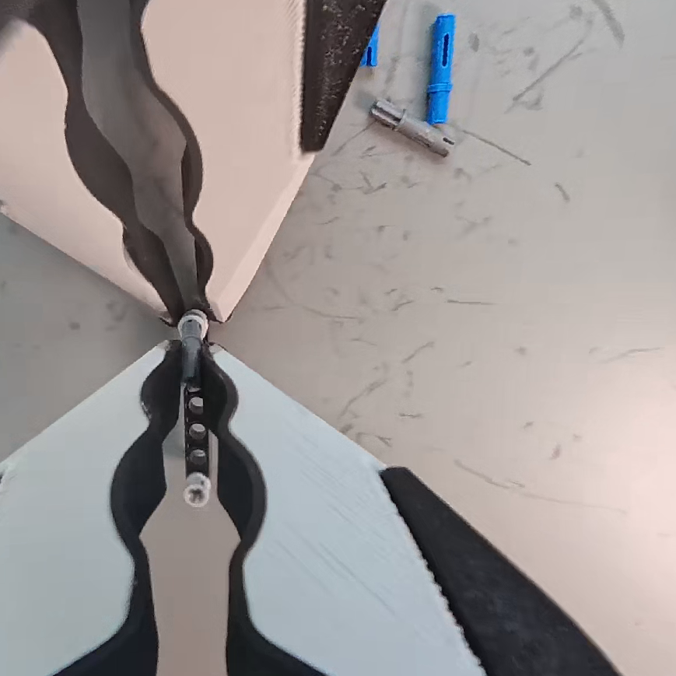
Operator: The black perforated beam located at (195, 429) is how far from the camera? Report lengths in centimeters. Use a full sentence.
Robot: The distance from the camera to the black perforated beam located at (195, 429) is 13.9 centimeters.
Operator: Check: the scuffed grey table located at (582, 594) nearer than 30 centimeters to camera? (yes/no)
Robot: Yes.
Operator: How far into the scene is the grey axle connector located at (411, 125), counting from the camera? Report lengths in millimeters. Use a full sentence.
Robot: Relative to the camera, the grey axle connector located at (411, 125) sits at a depth of 175 millimeters.
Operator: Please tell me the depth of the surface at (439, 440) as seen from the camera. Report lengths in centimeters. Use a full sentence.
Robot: The camera sees the surface at (439, 440) at a depth of 20.3 centimeters.
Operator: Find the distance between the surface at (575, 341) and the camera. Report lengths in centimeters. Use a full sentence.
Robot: The camera is separated from the surface at (575, 341) by 20.2 centimeters.
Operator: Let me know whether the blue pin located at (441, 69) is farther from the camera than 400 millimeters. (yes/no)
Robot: No.
